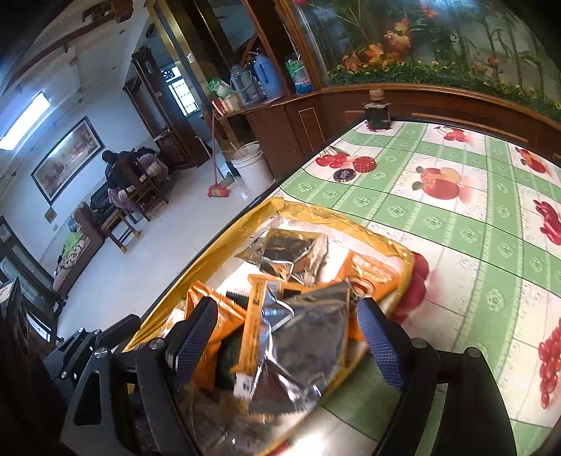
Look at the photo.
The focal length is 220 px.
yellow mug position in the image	not in frame
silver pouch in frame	yes
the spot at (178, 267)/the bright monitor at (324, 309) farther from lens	no bright monitor in view
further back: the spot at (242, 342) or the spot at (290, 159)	the spot at (290, 159)
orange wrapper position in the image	(256, 316)
